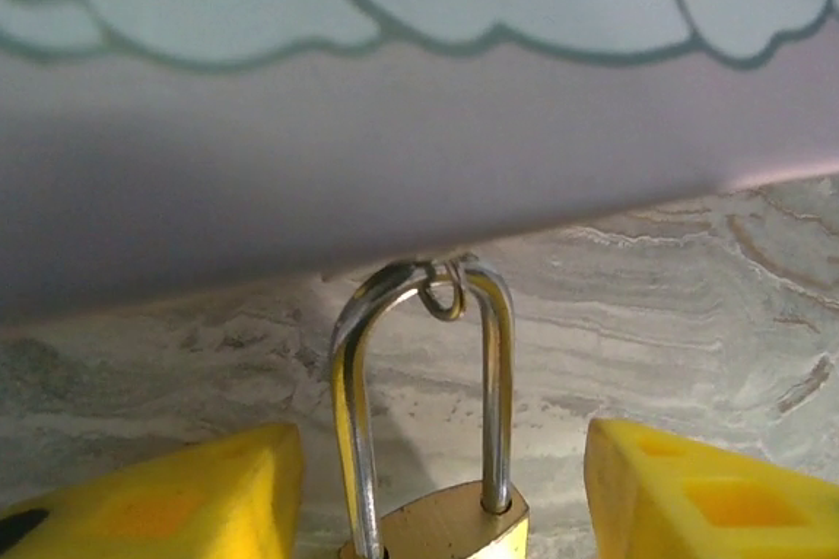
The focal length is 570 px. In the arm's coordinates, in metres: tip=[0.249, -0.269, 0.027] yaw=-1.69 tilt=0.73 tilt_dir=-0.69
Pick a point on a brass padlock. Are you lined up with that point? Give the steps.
Brass padlock: at (434, 548)
Spot straight below the gripper: (441, 452)
Error right in the picture ≈ -0.006 m
Error up in the picture ≈ -0.012 m
Picture right, in the arm's axes = (cos(yaw), sin(yaw)) = (cos(-1.69), sin(-1.69)) = (-0.119, -0.993)
Picture up, in the arm's axes = (-sin(yaw), cos(yaw)) = (0.993, -0.119)
Move = error right * picture right + error up * picture up = -0.006 * (-0.119, -0.993) + (-0.012) * (0.993, -0.119) = (-0.011, 0.007) m
New position = tip + move = (0.249, -0.269) + (-0.011, 0.007) = (0.238, -0.262) m
Distance to move = sqrt((-0.011)^2 + 0.007^2) = 0.013 m
Lined up (within 0.02 m)? 0.013 < 0.02, so yes
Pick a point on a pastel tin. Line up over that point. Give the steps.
Pastel tin: at (399, 105)
Spot straight below the gripper: (441, 452)
Error right in the picture ≈ -0.032 m
Error up in the picture ≈ 0.032 m
Picture right, in the arm's axes = (cos(yaw), sin(yaw)) = (cos(-1.69), sin(-1.69)) = (-0.119, -0.993)
Picture up, in the arm's axes = (-sin(yaw), cos(yaw)) = (0.993, -0.119)
Move = error right * picture right + error up * picture up = -0.032 * (-0.119, -0.993) + 0.032 * (0.993, -0.119) = (0.036, 0.028) m
New position = tip + move = (0.249, -0.269) + (0.036, 0.028) = (0.285, -0.241) m
Distance to move = sqrt(0.036^2 + 0.028^2) = 0.046 m
Lined up already (within 0.02 m)? 0.046 >= 0.02, so no
